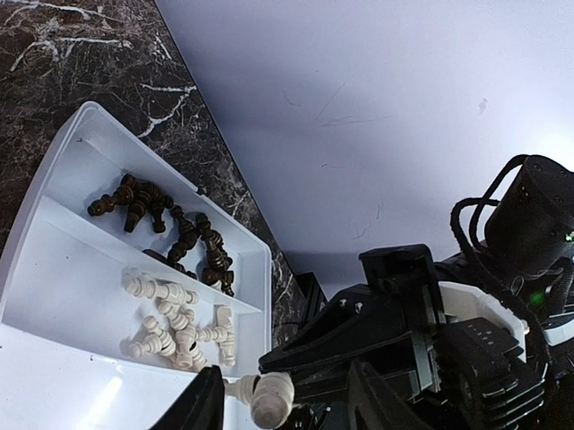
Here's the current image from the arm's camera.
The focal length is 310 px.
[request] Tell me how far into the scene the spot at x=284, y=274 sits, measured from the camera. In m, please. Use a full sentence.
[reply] In camera coordinates, the spot at x=284, y=274 has a depth of 0.502 m.
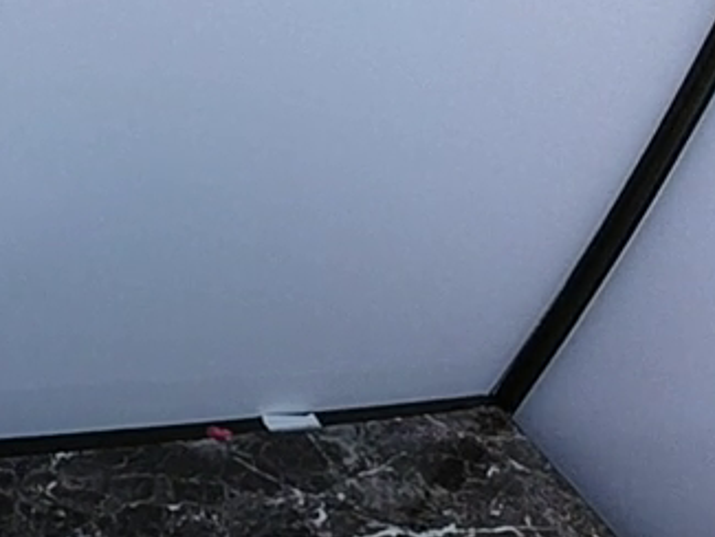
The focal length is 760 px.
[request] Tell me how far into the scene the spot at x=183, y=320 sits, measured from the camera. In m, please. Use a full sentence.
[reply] In camera coordinates, the spot at x=183, y=320 has a depth of 0.583 m.
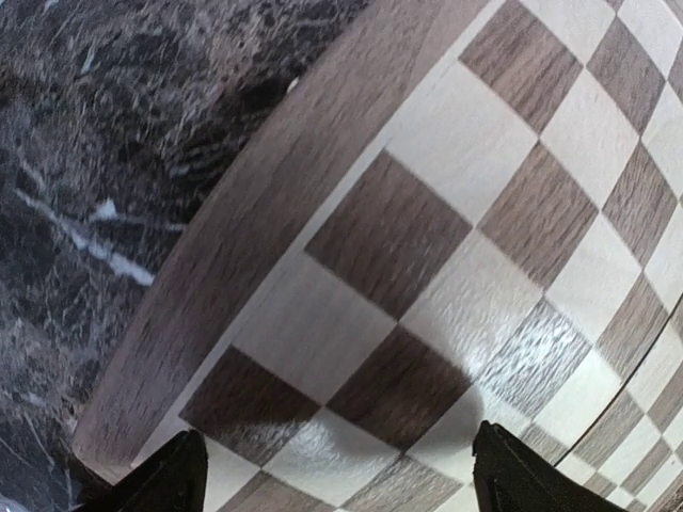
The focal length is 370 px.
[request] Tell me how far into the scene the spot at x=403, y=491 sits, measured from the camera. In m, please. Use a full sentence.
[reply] In camera coordinates, the spot at x=403, y=491 has a depth of 0.111 m.
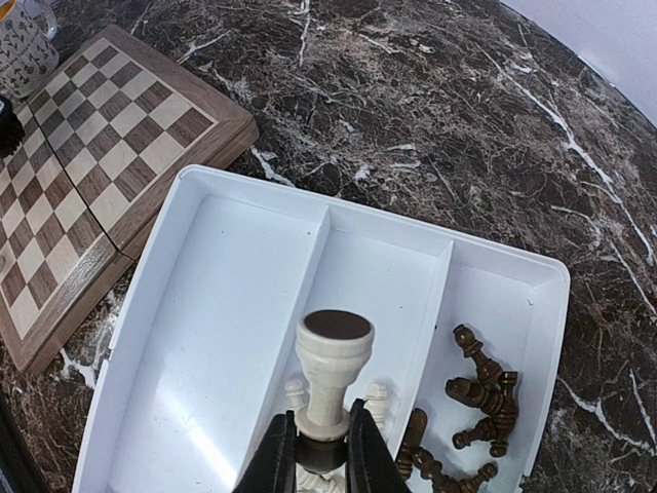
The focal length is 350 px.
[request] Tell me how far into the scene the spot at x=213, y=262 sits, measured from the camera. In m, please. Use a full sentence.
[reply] In camera coordinates, the spot at x=213, y=262 has a depth of 0.242 m.
